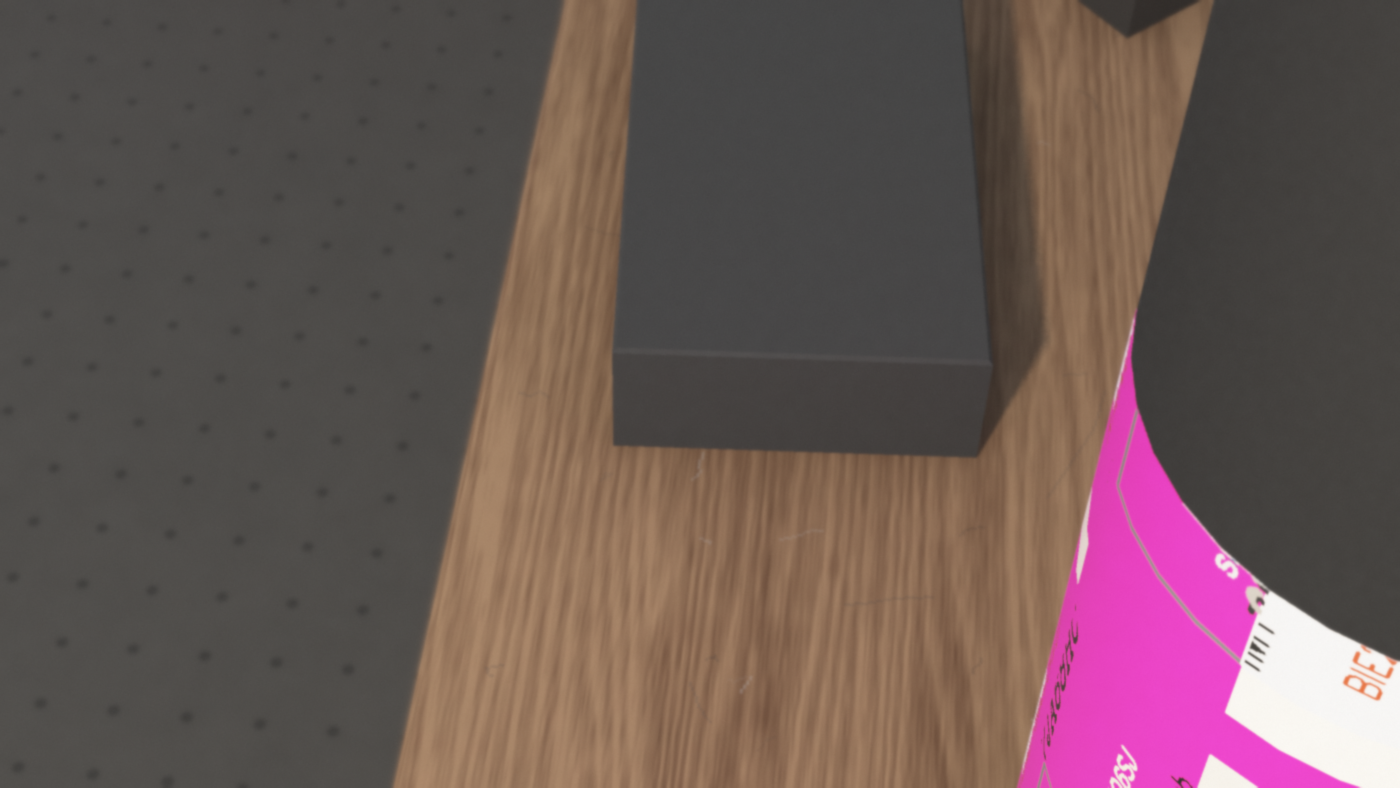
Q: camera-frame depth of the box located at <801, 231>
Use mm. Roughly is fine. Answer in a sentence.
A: The camera is separated from the box located at <801, 231> by 463 millimeters.
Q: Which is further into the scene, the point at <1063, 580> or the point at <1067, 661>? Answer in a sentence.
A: Of the point at <1063, 580> and the point at <1067, 661>, the more distant from the viewpoint is the point at <1063, 580>.
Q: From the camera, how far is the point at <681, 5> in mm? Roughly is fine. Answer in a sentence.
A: Seen from the camera, the point at <681, 5> lies at a depth of 511 millimeters.
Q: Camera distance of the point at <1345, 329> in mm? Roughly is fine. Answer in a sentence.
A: In camera coordinates, the point at <1345, 329> has a depth of 220 millimeters.
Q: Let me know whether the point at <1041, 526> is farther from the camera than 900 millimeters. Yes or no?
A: No
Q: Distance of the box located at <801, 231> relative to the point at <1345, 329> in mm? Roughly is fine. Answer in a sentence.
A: The point at <1345, 329> and the box located at <801, 231> sit about 249 millimeters from each other.
